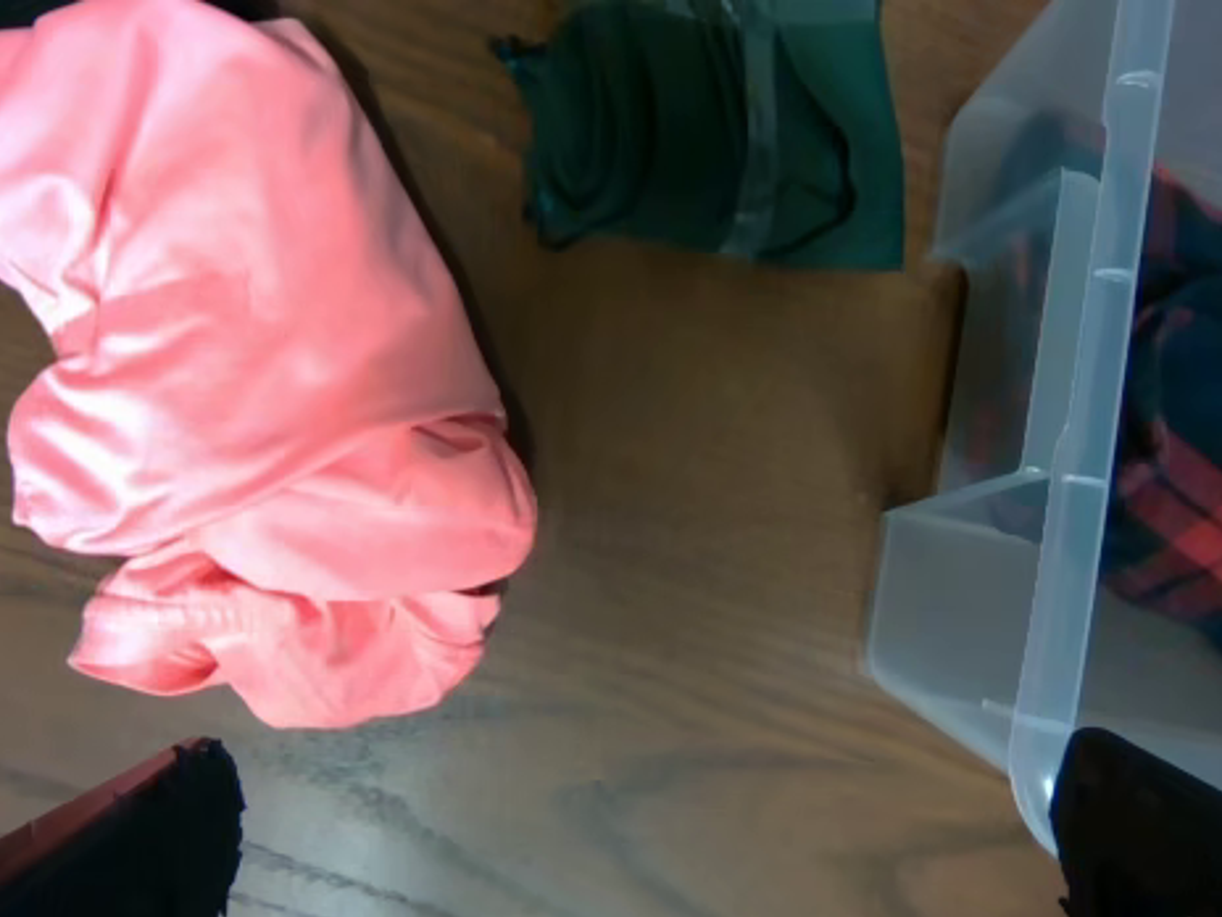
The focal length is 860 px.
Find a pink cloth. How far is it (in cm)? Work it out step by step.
Pixel: (256, 396)
Opposite edges: (13, 409), (463, 307)
Apparent size = √((463 - 13)² + (409 - 307)²) = 461 px
Real size ≈ 13.2 cm
Depth = focal length · real size / apparent size = 860 · 13.2 / 461 = 24.6 cm
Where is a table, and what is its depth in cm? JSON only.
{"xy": [701, 607], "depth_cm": 31.7}
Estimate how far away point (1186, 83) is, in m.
0.304
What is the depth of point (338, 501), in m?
0.245
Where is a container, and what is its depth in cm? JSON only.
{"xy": [1083, 530], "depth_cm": 19.6}
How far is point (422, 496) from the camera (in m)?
0.249
